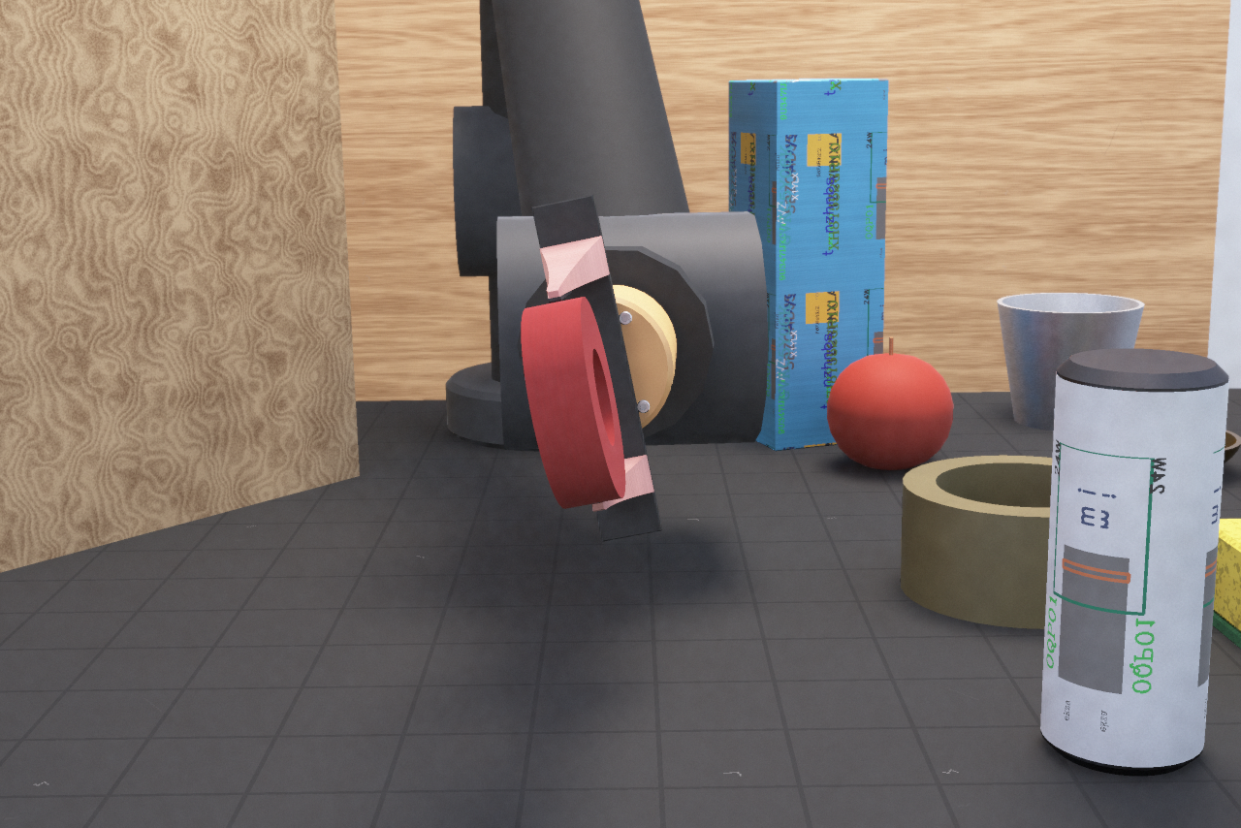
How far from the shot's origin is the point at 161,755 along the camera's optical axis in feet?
1.774

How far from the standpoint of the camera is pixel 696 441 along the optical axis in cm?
72.9

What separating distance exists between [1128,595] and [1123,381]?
6.9 centimetres

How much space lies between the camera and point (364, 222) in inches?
54.25

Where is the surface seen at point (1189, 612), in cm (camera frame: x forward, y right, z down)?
(50.0, 18.1, 6.3)

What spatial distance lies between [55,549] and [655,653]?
322 mm

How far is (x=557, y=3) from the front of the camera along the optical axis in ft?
2.718

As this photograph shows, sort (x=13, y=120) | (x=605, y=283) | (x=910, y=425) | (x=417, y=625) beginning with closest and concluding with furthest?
(x=605, y=283) < (x=417, y=625) < (x=13, y=120) < (x=910, y=425)

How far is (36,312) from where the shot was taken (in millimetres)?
743

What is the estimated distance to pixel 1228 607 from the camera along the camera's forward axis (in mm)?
631

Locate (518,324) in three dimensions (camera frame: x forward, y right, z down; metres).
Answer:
(0.678, -0.044, -0.039)

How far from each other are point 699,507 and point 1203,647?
1.183 feet

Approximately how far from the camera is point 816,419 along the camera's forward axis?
0.961m

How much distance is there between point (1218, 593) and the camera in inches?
25.22

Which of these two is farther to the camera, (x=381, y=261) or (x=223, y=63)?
(x=381, y=261)

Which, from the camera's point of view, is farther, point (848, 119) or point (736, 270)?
point (848, 119)

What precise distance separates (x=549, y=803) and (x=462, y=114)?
0.560 metres
